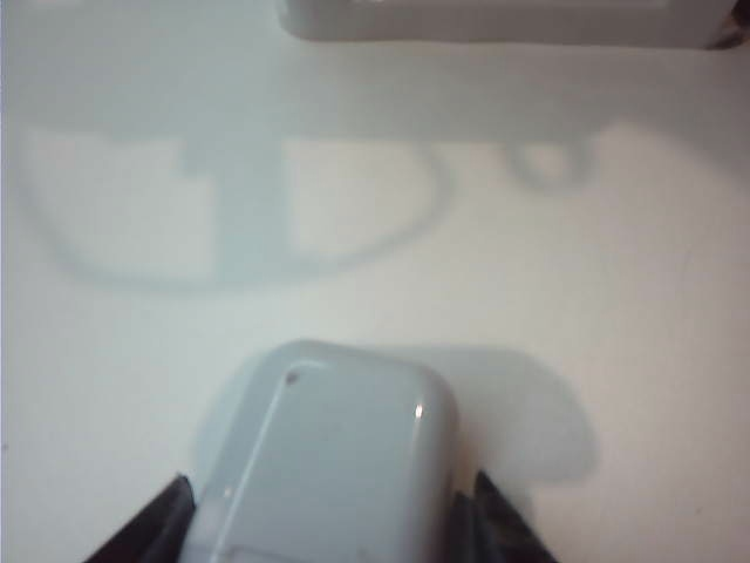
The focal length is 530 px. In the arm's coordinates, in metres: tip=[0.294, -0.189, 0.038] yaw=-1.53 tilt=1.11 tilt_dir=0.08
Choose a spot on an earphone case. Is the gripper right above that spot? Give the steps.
Earphone case: at (334, 453)
Going straight down, the gripper lands at: (332, 496)
Gap right in the picture ≈ 0.001 m
Gap up in the picture ≈ 0.005 m
Picture right, in the arm's axes = (cos(yaw), sin(yaw)) = (cos(-1.53), sin(-1.53)) = (0.041, -0.999)
Picture up, in the arm's axes = (-sin(yaw), cos(yaw)) = (0.999, 0.041)
Move = gap right * picture right + gap up * picture up = 0.001 * (0.041, -0.999) + 0.005 * (0.999, 0.041) = (0.005, -0.001) m
Goal = tip + move = (0.294, -0.189) + (0.005, -0.001) = (0.299, -0.190) m
Length of the move = sqrt(0.005^2 + (-0.001)^2) = 0.005 m
Lined up (within 0.02 m)? 0.005 < 0.02, so yes
